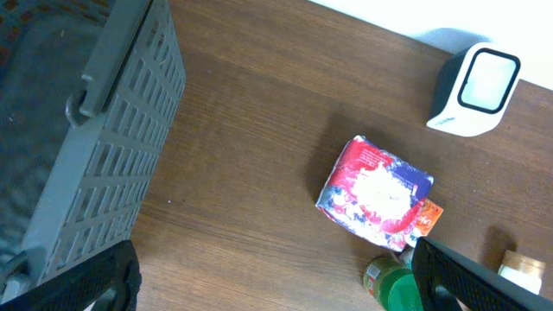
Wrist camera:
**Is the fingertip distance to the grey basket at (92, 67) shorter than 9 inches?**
yes

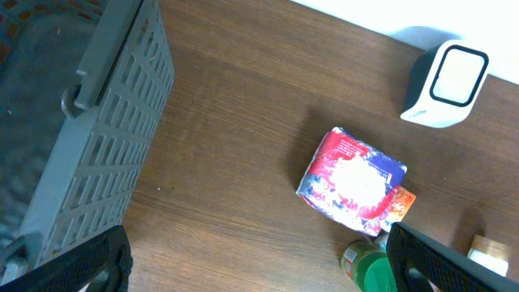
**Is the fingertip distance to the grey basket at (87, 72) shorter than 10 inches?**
yes

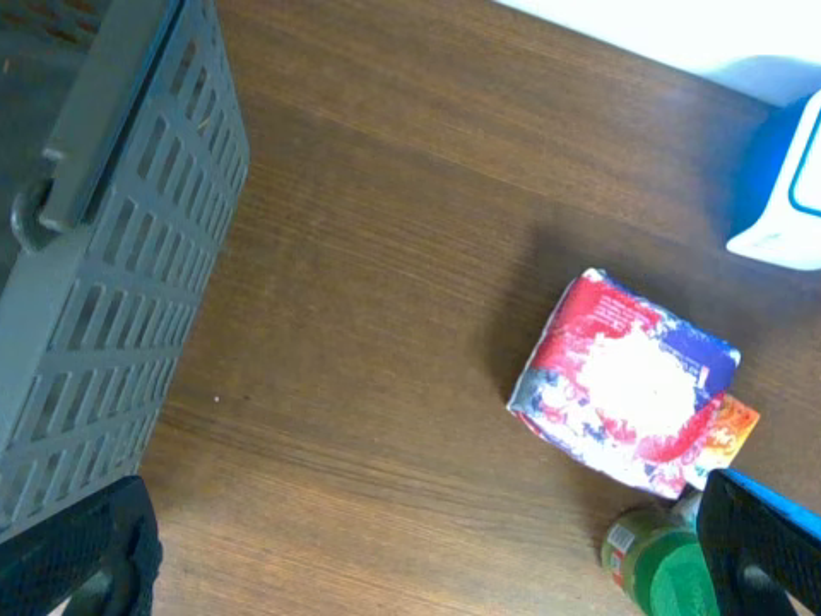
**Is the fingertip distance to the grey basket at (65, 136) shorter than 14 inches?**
yes

